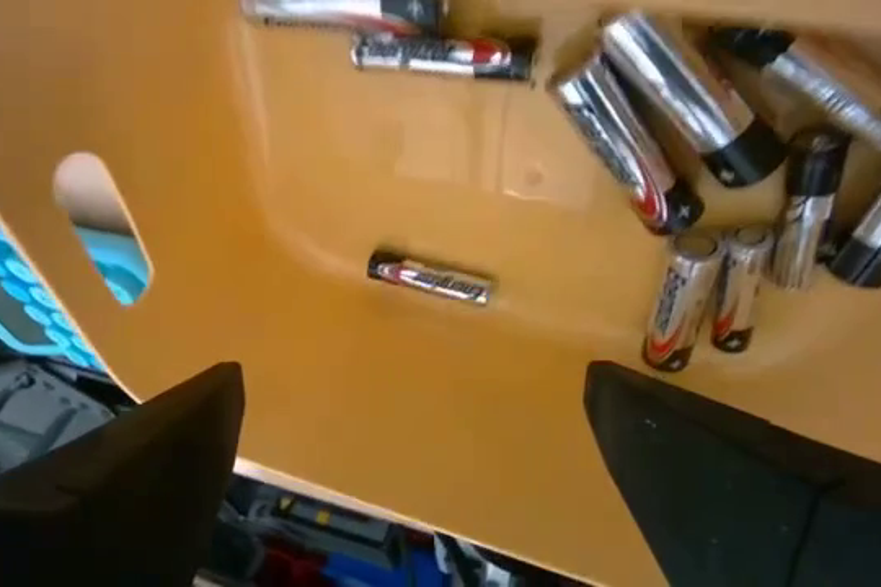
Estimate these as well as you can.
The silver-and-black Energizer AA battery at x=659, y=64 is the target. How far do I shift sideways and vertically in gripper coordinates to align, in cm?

right 5.2 centimetres, up 6.4 centimetres

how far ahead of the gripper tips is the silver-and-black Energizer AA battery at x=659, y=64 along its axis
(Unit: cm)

about 2.7 centimetres

